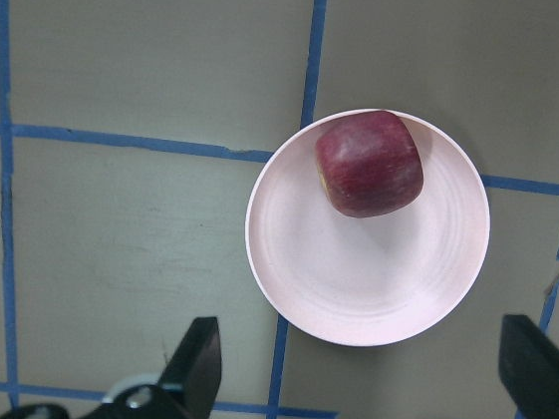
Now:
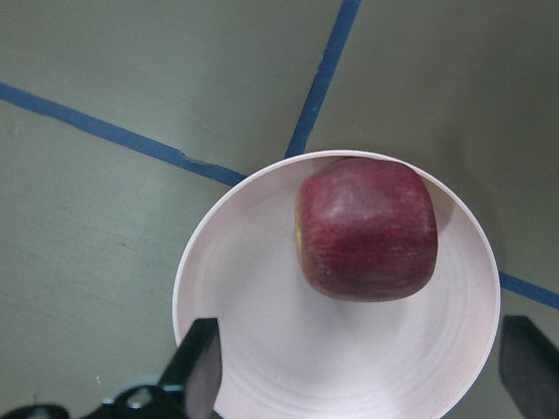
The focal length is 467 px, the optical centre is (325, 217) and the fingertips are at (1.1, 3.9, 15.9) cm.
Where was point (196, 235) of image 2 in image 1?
[252, 201]
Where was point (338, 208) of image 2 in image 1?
[343, 149]
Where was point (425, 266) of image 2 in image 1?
[414, 173]
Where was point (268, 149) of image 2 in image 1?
[287, 128]
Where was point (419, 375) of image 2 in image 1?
[443, 269]
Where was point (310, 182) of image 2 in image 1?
[321, 139]
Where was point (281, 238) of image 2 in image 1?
[312, 190]
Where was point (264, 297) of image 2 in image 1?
[311, 238]
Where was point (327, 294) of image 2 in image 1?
[353, 214]
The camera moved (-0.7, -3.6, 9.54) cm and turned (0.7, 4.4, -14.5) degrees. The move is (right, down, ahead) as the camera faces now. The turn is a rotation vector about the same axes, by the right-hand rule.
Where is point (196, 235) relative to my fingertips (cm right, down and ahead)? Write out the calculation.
Same point in image 1: (252, 201)
Lens distortion: small
Without the rotation = (252, 201) rotated by (-0.7, -4.4, 14.5) degrees = (221, 184)
Shift in y = 184 - 235 = -51 px
Pixels from centre = 184 - 217 = -33 px
Depth = (focal length * move down - pixels from centre * move ahead) / shift = (467 * (-3.6) - (-33) * 9.54) / (-51) = (-1681.2 - (-314.82)) / (-51) = -1366.38 / (-51) = 26.8 cm
Right of the camera = (x - centre x) * depth / focal length = (196 - 325) * 26.8 / 467 = -7.4 cm
Down from the camera = (y - centre y) * depth / focal length = (235 - 217) * 26.8 / 467 = 1.0 cm
From the fingertips = (right, down, depth) - fingertips = (-7.4, 1.0, 26.8) - (1.1, 3.9, 15.9) = (-8.5, -2.9, 10.9) cm
Between the fingers? no
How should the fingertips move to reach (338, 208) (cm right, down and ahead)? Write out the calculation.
Same point in image 1: (343, 149)
Lens distortion: small
Without the rotation = (343, 149) rotated by (-0.7, -4.4, 14.5) degrees = (323, 157)
Shift in y = 157 - 208 = -51 px
Pixels from centre = 157 - 217 = -60 px
Depth = (focal length * move down - pixels from centre * move ahead) / shift = (467 * (-3.6) - (-60) * 9.54) / (-51) = (-1681.2 - (-572.4)) / (-51) = -1108.8 / (-51) = 21.7 cm
Right of the camera = (x - centre x) * depth / focal length = (338 - 325) * 21.7 / 467 = 0.6 cm
Down from the camera = (y - centre y) * depth / focal length = (208 - 217) * 21.7 / 467 = -0.4 cm
From the fingertips = (right, down, depth) - fingertips = (0.6, -0.4, 21.7) - (1.1, 3.9, 15.9) = (-0.5, -4.3, 5.8) cm
Between the fingers? no
